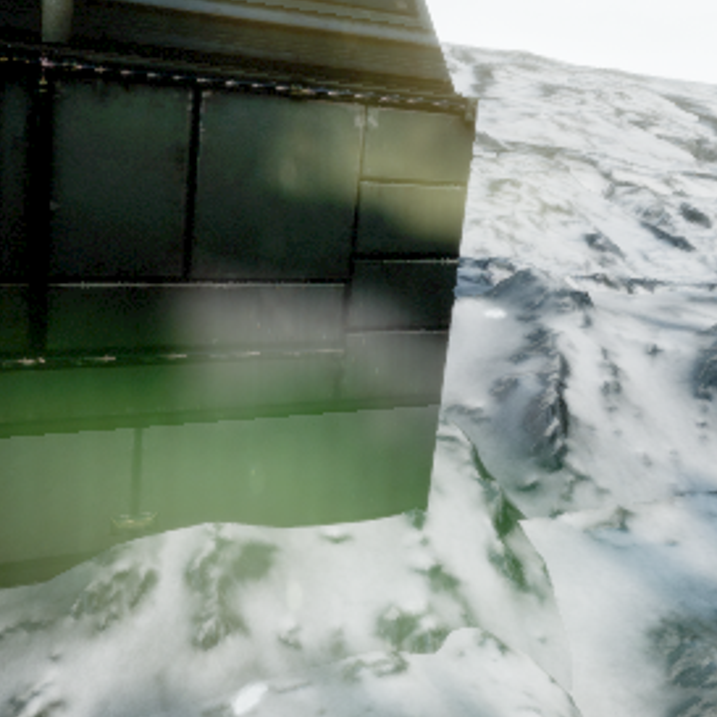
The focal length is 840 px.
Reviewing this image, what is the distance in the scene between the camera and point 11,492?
4408 mm

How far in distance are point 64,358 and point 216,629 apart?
1.57 meters

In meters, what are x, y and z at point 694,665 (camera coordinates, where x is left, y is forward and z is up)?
(-1.87, 4.79, -1.67)

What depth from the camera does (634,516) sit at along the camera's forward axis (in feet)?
20.9

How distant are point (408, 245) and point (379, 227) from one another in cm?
22

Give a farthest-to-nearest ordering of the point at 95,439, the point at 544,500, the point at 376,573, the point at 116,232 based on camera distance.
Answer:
the point at 544,500
the point at 376,573
the point at 95,439
the point at 116,232

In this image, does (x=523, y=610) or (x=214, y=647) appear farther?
(x=523, y=610)

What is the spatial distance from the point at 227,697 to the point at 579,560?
257cm

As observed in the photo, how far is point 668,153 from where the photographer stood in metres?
20.8

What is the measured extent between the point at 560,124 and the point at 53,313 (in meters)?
19.5

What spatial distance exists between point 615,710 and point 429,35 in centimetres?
402

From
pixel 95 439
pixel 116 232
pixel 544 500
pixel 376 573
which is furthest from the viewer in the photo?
pixel 544 500

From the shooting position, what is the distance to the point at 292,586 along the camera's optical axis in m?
4.83

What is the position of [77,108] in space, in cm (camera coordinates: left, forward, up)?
(131, 389, 118)

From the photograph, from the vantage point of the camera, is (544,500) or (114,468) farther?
(544,500)

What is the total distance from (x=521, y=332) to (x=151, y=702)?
5.19m

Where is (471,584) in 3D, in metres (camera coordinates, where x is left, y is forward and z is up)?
(-0.68, 5.16, -1.31)

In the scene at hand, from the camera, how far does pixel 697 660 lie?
4.82 metres

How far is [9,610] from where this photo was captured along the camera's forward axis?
4.56 metres

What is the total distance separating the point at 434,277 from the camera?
4926 millimetres

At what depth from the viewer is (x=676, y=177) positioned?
708 inches

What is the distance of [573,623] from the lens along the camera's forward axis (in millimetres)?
5226

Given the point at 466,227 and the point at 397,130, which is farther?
the point at 466,227
